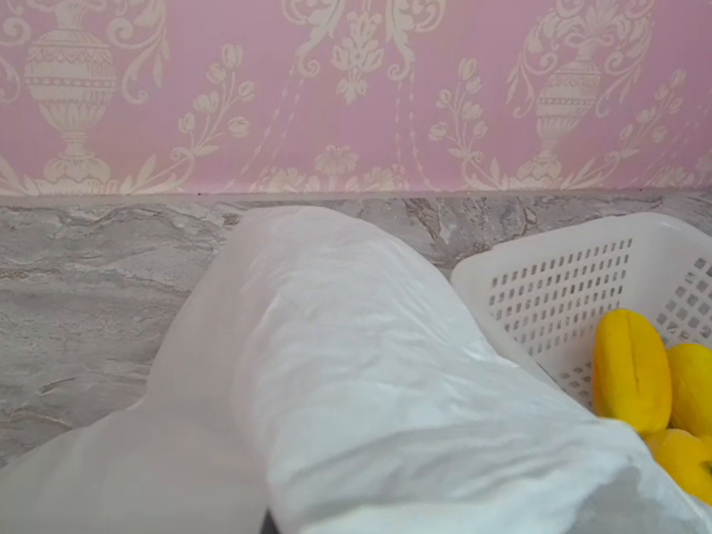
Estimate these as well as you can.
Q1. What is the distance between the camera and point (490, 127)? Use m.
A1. approximately 0.719 m

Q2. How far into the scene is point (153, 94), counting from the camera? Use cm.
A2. approximately 56.7 cm

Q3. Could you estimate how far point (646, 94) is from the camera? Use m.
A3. approximately 0.762 m

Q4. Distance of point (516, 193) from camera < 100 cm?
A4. yes

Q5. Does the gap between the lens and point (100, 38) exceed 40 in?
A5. no

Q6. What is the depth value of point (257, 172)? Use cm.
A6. approximately 65.6 cm

